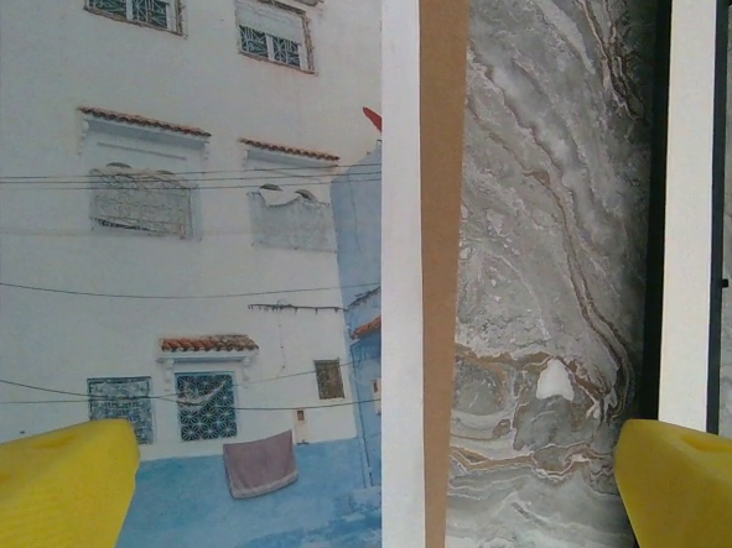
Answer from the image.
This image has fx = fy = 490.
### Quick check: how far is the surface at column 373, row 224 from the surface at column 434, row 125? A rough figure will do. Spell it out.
Forty-nine millimetres

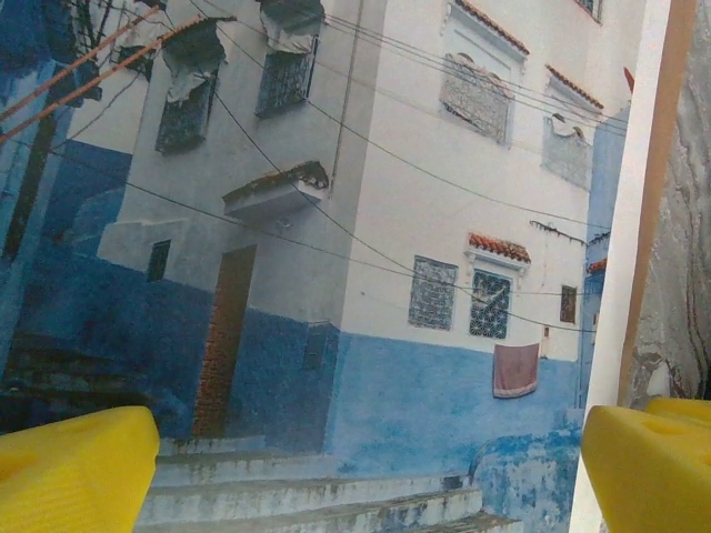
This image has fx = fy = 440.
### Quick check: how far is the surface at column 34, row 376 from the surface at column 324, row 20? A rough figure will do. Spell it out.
One hundred two millimetres

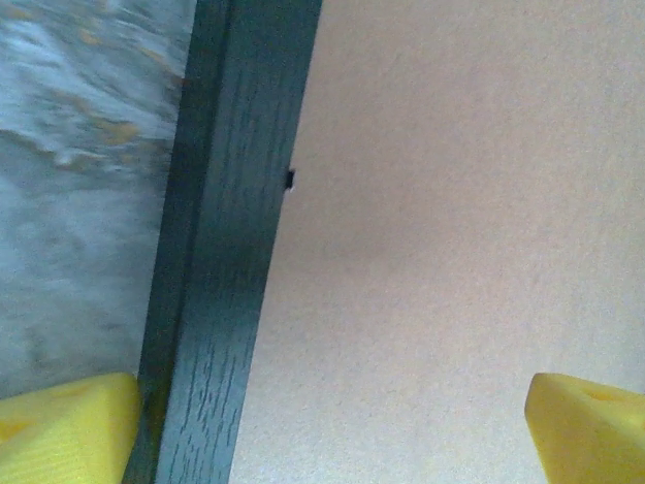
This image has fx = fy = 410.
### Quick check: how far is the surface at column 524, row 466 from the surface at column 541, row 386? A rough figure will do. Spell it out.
Two hundred four millimetres

